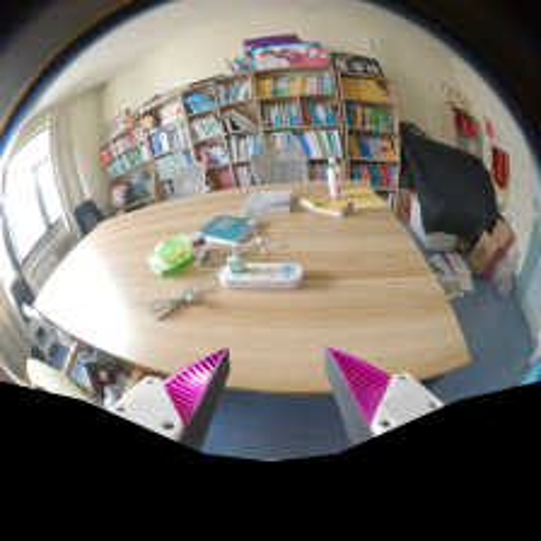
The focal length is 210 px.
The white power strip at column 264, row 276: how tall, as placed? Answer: 0.033 m
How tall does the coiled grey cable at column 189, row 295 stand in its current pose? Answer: 0.024 m
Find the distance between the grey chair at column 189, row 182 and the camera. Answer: 2.079 m
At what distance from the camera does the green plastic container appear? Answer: 0.686 m
